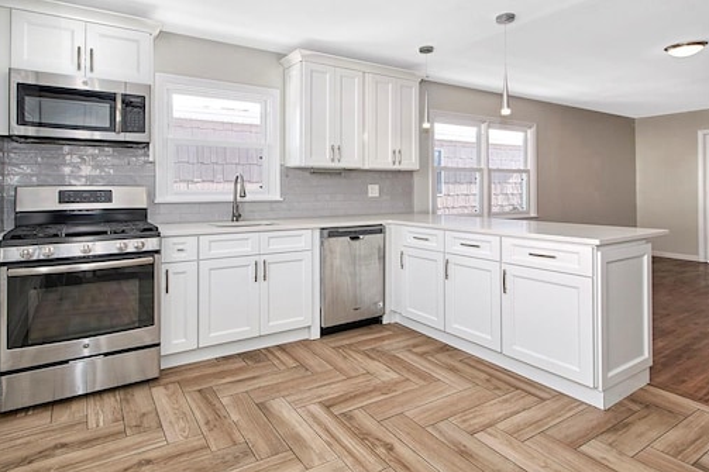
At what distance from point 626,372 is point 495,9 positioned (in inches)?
92.8

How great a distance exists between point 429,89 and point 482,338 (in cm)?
280

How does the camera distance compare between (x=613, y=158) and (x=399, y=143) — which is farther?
(x=613, y=158)

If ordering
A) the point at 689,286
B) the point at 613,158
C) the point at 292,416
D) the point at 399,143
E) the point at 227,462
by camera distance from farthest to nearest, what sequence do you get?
the point at 613,158, the point at 689,286, the point at 399,143, the point at 292,416, the point at 227,462

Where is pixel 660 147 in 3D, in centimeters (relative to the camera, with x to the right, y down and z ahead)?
(468, -137, 733)

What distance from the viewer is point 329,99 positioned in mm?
3755

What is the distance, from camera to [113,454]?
6.48ft

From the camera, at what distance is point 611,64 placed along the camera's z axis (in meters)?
4.44

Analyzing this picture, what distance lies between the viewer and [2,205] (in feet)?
8.99

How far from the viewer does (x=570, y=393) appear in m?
2.59

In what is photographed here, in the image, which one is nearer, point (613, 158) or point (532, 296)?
point (532, 296)

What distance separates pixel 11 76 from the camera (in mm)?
2526

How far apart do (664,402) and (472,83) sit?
11.7 feet

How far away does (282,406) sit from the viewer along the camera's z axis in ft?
7.99

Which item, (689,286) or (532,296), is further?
(689,286)

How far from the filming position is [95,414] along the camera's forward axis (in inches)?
91.0

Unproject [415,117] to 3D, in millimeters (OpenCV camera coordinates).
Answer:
(553, -1093, 4292)

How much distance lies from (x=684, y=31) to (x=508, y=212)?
2549 millimetres

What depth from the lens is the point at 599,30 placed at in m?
3.55

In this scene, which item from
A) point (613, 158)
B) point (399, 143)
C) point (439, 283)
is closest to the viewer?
point (439, 283)

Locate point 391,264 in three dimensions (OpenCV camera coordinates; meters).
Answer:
(0.29, 0.22, 3.81)

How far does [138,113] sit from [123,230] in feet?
2.66

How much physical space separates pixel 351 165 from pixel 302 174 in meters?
0.44
